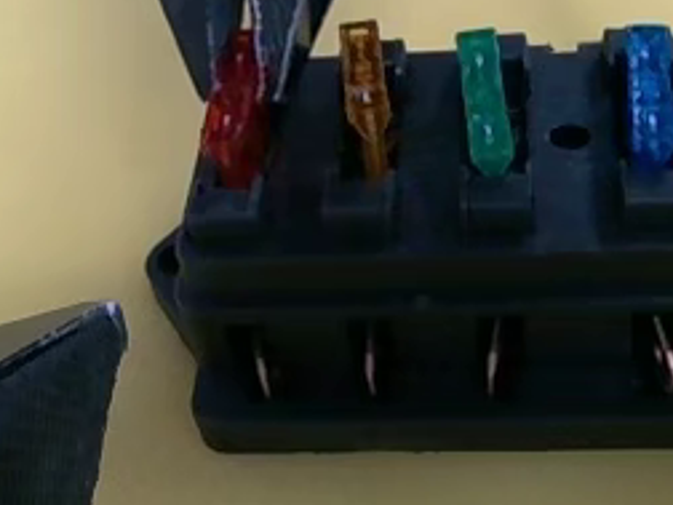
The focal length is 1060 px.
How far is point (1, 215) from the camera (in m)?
0.154
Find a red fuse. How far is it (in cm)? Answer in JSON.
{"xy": [236, 116], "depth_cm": 11.8}
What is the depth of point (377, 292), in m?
0.117
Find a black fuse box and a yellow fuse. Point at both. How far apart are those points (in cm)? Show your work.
Black fuse box: at (575, 297), depth ≈ 11.8 cm
Yellow fuse: at (361, 41), depth ≈ 12.0 cm
Offset in the image plane ≈ 3.7 cm
Depth offset = 12.0 - 11.8 = 0.2 cm
Distance = sqrt(offset in the image plane^2 + depth offset^2) = sqrt(3.7^2 + 0.2^2) = 3.7 cm
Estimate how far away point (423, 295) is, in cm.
11.8
